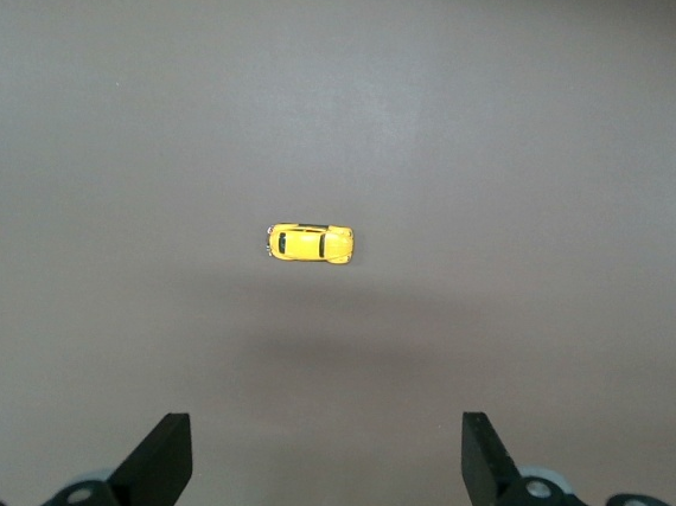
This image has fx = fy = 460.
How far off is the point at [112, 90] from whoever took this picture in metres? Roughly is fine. 0.58 m
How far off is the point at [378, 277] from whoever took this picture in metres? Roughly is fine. 0.61 m
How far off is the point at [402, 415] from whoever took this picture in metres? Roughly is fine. 0.63 m
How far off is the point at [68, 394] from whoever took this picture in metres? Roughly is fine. 0.64 m
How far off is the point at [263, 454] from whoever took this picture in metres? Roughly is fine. 0.65 m
